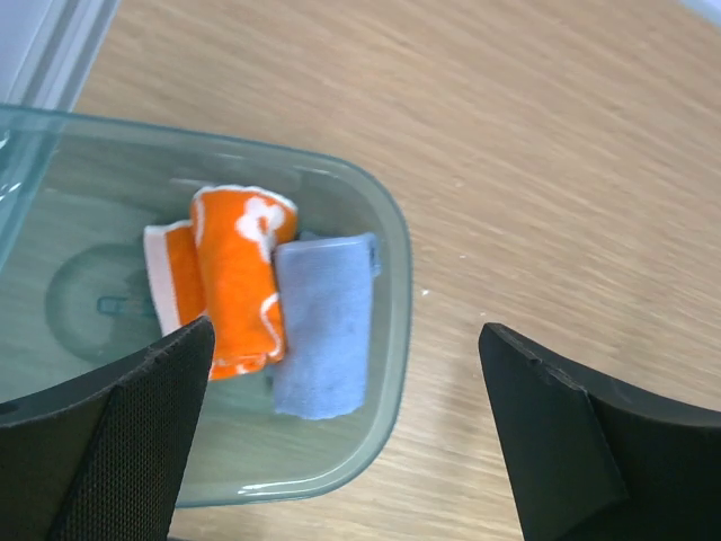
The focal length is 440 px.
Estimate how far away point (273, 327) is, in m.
0.322
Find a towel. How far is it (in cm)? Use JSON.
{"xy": [323, 275], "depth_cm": 32.0}
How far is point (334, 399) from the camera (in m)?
0.327
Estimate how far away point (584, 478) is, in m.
0.084
